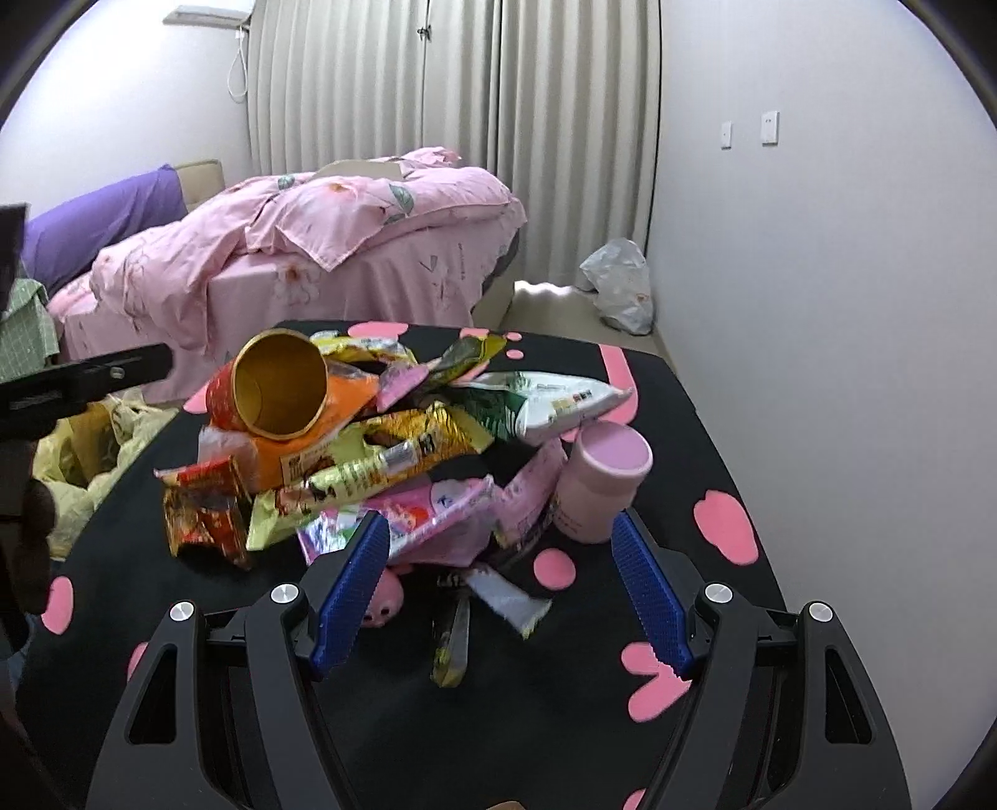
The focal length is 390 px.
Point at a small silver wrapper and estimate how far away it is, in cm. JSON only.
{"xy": [508, 599], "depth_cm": 16.2}
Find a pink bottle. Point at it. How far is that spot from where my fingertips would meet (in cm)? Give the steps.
Where the fingertips would meet: pixel (502, 525), depth ≈ 12.9 cm
Pink bottle: pixel (602, 486), depth ≈ 21.3 cm
Ahead = object depth - fingertip depth = 21.3 - 12.9 = 8.4 cm
Right of the fingertips ≈ 5.8 cm
Down from the fingertips ≈ 0.2 cm
Total distance = √(ahead² + right² + down²) = √(8.4² + 5.8² + 0.2²) = 10.2 cm
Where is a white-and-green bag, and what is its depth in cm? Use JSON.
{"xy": [549, 405], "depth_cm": 21.6}
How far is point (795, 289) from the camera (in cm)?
57.7
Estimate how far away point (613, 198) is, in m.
1.85
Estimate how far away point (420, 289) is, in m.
0.61
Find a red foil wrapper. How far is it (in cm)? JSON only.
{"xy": [203, 511], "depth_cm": 18.1}
